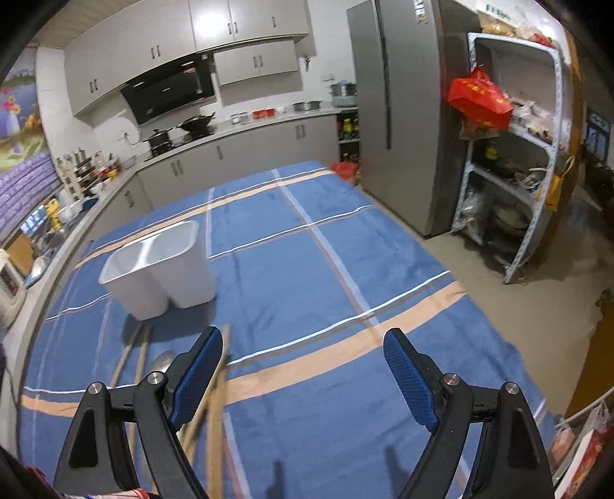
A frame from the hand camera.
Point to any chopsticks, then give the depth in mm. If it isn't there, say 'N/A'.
x=215, y=392, 208 mm
